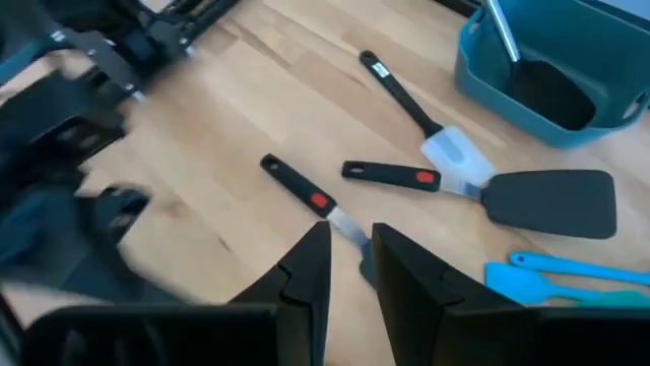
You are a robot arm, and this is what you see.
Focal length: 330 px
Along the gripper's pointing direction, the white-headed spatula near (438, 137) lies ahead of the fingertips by 32.1 centimeters.
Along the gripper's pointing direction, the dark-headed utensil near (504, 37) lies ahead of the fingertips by 34.6 centimeters.
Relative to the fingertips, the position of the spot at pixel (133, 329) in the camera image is lower.
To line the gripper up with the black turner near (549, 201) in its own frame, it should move 23.7 centimeters right and 9.1 centimeters down.
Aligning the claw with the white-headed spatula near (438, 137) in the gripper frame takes 13.6 centimeters right and 4.0 centimeters down.
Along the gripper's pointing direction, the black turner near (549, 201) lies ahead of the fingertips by 23.3 centimeters.
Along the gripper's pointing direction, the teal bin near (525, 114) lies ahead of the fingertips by 29.5 centimeters.
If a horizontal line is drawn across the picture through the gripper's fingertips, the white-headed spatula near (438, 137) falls above it.
